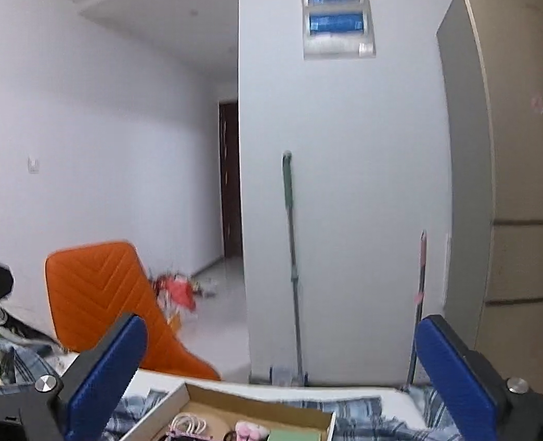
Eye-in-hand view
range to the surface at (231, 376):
1.71 meters
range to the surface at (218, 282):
3.46 meters
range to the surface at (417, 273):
1.31 meters
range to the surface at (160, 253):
2.96 meters
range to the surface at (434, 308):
1.30 meters
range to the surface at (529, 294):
0.74 meters
